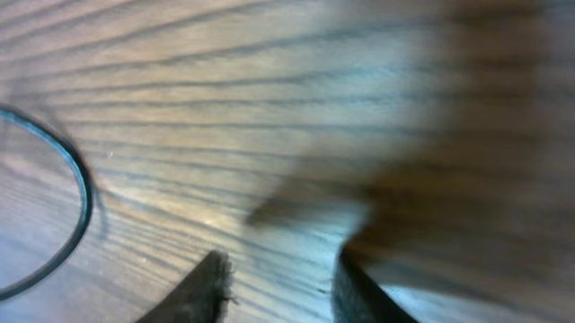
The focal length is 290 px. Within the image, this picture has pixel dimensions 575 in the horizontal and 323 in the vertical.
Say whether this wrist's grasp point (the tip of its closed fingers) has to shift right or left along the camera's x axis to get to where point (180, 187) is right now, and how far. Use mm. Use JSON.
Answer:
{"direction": "left", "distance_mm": 42}

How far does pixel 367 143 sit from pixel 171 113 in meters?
0.069

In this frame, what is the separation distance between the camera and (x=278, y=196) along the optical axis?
3.86 inches

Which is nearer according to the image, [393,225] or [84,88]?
[393,225]

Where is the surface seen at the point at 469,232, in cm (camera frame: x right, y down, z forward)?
(4.8, 1.9, 7.6)

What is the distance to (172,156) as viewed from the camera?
0.369 ft

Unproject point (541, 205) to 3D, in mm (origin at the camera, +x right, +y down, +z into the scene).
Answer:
(60, 11, 67)

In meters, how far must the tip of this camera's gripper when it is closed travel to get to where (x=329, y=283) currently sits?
0.020

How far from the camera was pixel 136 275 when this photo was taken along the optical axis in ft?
0.516

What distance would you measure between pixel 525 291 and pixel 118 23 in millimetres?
148

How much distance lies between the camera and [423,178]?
0.076 m

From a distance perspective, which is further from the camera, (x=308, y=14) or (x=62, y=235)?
(x=62, y=235)

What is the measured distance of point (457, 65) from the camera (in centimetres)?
6.4

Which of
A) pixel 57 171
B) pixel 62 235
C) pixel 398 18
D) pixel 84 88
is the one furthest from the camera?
pixel 62 235

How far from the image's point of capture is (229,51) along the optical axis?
8.7cm

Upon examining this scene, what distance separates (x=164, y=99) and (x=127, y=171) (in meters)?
0.045

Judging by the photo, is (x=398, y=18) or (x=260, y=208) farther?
(x=260, y=208)

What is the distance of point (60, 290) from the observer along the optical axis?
0.694ft

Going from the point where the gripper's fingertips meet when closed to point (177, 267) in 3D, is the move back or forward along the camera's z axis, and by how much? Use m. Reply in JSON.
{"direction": "forward", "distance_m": 0.043}

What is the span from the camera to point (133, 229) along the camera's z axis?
0.142 meters

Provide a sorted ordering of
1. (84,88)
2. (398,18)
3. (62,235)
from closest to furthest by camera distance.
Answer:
(398,18) < (84,88) < (62,235)

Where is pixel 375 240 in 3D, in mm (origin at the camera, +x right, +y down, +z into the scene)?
(27, 24, 88)

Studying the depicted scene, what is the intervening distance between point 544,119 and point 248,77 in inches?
2.86

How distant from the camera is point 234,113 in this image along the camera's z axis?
94mm

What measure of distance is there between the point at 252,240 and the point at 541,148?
90 mm

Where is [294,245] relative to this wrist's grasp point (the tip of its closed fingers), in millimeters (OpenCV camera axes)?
(3, -5, 8)
